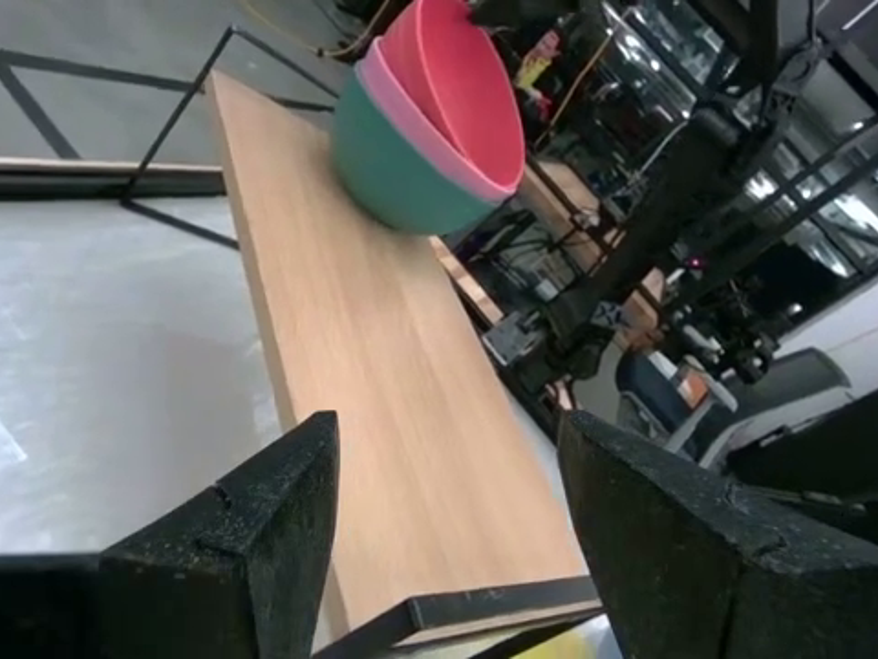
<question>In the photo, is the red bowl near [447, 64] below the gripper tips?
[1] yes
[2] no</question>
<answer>[2]</answer>
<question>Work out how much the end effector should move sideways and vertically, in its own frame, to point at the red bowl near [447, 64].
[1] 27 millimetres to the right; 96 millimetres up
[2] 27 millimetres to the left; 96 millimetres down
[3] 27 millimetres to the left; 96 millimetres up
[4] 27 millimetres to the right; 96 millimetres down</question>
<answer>[1]</answer>
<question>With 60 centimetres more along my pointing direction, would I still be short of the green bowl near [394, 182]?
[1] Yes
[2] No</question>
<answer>[2]</answer>
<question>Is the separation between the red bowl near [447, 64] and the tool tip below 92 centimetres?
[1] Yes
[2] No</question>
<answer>[1]</answer>
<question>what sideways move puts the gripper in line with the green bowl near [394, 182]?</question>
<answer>13 millimetres to the left.</answer>
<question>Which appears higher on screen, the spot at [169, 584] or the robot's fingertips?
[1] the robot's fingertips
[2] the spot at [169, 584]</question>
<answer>[1]</answer>
